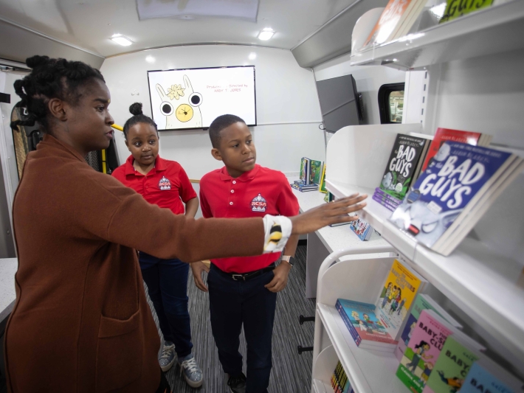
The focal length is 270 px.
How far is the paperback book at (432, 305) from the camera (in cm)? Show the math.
Endpoints: (396, 356), (460, 323)
Actual size ≈ 22.5 cm
Size in the image = sqrt((460 - 396)^2 + (356 - 323)^2) = 72 px
Depth = focal length * actual size / size in the image = 270 * 22.5 / 72 = 84.4 cm
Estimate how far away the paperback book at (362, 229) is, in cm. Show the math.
Endpoints: (352, 221), (369, 239)
Actual size ≈ 17.0 cm
Size in the image = sqrt((369 - 352)^2 + (239 - 221)^2) = 25 px
Depth = focal length * actual size / size in the image = 270 * 17.0 / 25 = 183.6 cm
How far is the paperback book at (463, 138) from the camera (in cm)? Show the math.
Endpoints: (423, 163), (491, 137)
Actual size ≈ 18.1 cm
Size in the image = sqrt((491 - 423)^2 + (163 - 137)^2) = 73 px
Depth = focal length * actual size / size in the image = 270 * 18.1 / 73 = 66.9 cm
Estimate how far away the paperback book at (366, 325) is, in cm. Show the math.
Endpoints: (337, 300), (393, 350)
Actual size ≈ 27.3 cm
Size in the image = sqrt((393 - 337)^2 + (350 - 300)^2) = 75 px
Depth = focal length * actual size / size in the image = 270 * 27.3 / 75 = 98.3 cm
